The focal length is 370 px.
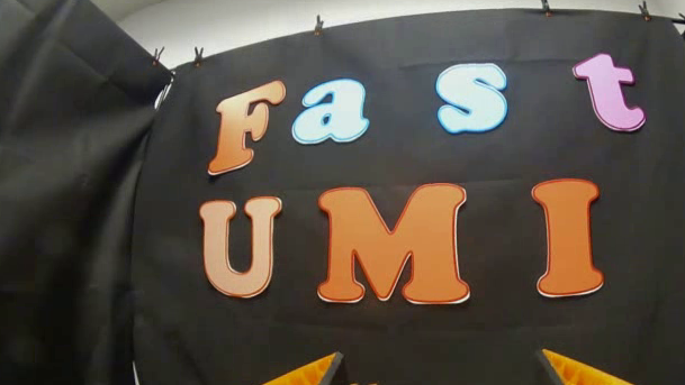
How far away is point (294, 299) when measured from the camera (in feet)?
2.816

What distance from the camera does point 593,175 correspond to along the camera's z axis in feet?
2.316

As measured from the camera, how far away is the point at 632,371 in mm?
522

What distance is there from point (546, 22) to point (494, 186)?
0.730 m

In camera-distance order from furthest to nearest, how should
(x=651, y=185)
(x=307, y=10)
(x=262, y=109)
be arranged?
(x=307, y=10) → (x=262, y=109) → (x=651, y=185)

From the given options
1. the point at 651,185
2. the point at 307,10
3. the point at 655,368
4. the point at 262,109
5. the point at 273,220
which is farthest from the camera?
the point at 307,10

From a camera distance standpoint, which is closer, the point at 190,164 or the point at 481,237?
the point at 481,237

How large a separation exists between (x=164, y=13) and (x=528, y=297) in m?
3.582

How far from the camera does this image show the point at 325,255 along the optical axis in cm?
86.4

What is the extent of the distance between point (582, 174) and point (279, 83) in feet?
3.260

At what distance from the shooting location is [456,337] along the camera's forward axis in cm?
69.4

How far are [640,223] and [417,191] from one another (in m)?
0.533

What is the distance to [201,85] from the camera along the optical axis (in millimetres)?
1442

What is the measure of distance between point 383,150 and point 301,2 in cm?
173.6

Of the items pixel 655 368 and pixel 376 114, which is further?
pixel 376 114

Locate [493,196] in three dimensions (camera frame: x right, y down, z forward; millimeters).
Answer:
(331, 7, 768)

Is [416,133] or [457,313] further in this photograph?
[416,133]

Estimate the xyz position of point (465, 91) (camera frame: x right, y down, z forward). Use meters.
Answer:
(0.317, -0.316, 0.913)

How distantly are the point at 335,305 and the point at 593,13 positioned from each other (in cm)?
132.2

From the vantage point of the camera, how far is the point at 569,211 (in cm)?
69.5

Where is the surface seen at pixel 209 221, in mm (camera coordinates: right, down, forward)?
(-400, 93, 1047)

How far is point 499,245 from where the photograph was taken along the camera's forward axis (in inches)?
28.53

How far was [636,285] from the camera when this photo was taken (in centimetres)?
58.4
